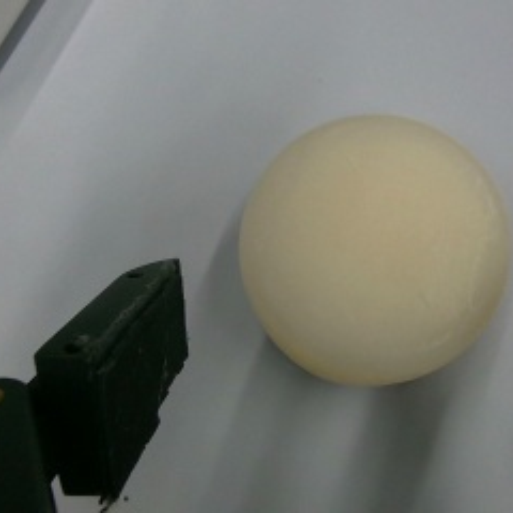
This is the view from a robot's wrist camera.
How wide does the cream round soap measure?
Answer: Around 6.5 cm
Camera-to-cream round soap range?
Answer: Around 11.0 cm
